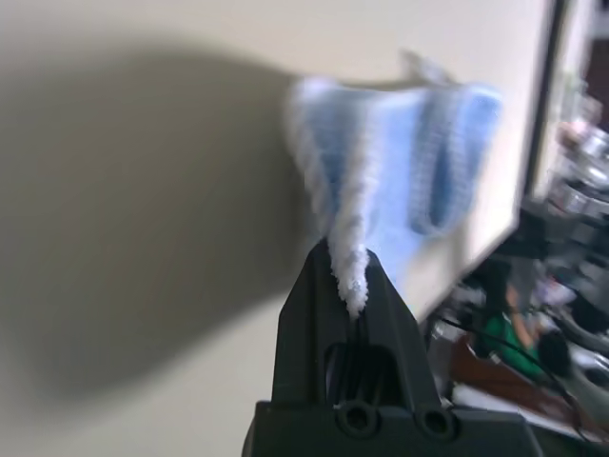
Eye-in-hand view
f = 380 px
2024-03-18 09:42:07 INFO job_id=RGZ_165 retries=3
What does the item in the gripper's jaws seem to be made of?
It seems to be made of soft, fuzzy fabric.
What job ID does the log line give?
The job ID is RGZ_165.
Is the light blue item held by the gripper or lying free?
It is held, with its pale edge pinched between the gripper's fingers.
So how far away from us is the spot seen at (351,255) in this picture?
11 centimeters
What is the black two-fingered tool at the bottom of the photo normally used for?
Gripping and picking up objects
